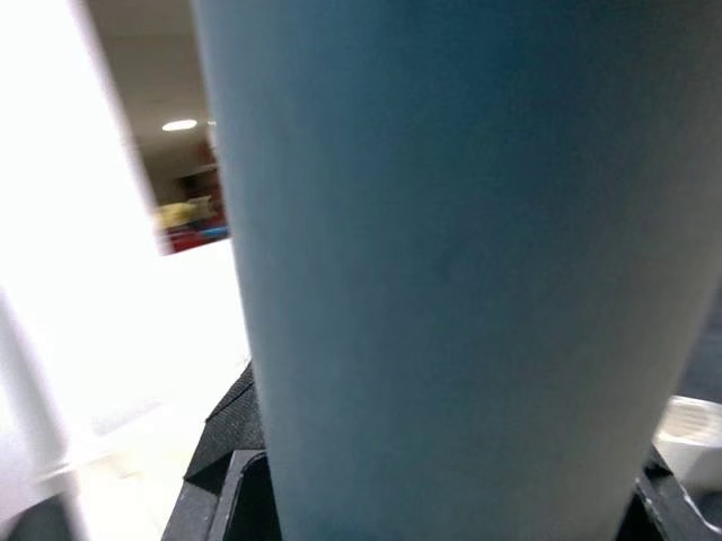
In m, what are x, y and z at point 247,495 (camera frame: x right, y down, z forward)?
(-0.015, 0.031, 0.060)

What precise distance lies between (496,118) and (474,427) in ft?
0.107

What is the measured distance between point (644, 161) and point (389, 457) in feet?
0.133

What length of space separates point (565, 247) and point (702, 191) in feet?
0.047

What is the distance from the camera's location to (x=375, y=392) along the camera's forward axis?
0.164ft

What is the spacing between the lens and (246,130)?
4.5cm

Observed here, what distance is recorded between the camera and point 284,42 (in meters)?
0.040

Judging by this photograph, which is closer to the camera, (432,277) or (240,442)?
(432,277)

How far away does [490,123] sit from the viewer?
0.038 m

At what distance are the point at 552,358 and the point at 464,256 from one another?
0.015 meters

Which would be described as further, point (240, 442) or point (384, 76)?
point (240, 442)

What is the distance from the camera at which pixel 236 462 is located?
62mm

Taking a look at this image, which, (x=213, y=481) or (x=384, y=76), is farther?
(x=213, y=481)

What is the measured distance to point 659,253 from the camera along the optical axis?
0.144ft

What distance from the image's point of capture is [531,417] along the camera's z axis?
1.94 inches

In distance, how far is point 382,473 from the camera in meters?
0.055

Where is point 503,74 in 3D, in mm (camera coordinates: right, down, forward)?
(11, -15, 37)

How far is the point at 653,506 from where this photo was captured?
0.202 feet

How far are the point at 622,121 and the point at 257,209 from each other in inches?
1.39

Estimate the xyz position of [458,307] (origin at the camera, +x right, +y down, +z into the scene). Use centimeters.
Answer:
(0.9, 0.4, 4.5)
